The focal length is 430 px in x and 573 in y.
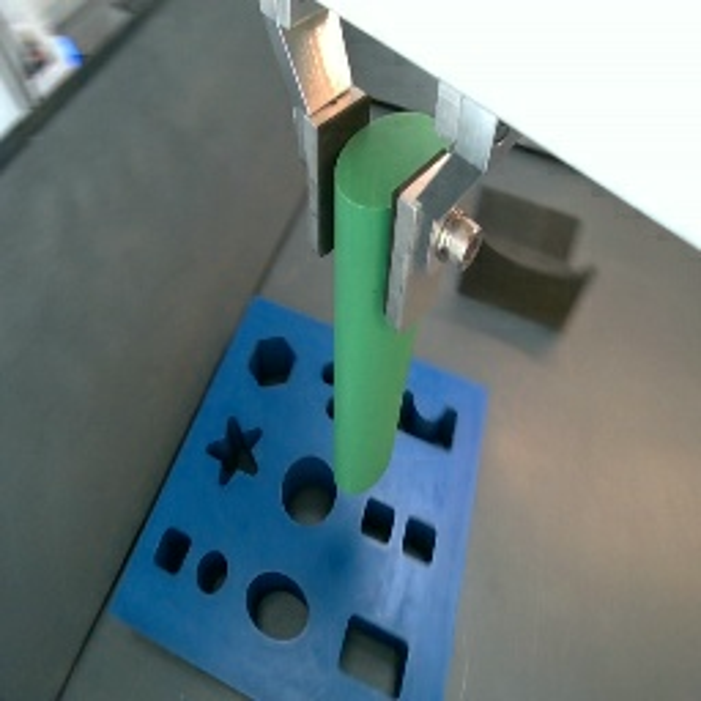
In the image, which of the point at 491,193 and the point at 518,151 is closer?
the point at 491,193

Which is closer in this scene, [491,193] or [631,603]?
[631,603]

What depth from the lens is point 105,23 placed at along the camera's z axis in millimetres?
795

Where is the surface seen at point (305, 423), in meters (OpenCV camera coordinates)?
(-0.031, 0.044, 0.360)

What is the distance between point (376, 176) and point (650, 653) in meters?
0.379

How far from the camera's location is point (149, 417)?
14.98 inches

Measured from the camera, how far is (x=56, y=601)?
31.8cm

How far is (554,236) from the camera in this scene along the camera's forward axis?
1.642 feet

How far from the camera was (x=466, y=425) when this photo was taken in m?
0.362

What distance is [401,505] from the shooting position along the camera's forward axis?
13.05 inches

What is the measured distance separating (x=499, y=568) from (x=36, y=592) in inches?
14.17

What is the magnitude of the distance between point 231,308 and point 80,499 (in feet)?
0.627

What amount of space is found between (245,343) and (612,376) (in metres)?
0.374

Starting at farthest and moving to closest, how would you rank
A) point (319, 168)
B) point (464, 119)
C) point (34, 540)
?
point (34, 540), point (319, 168), point (464, 119)

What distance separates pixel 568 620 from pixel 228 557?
10.74 inches

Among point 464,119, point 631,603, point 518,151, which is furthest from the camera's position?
point 518,151

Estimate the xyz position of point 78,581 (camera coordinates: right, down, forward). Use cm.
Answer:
(-20.5, 13.3, 32.9)

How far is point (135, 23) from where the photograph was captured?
1.340ft

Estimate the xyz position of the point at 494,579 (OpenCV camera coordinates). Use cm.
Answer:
(12.7, 14.2, 35.7)

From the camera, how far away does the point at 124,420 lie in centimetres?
36.6

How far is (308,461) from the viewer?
1.157 ft

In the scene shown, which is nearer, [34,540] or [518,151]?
[34,540]

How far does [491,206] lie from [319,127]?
17.15 inches
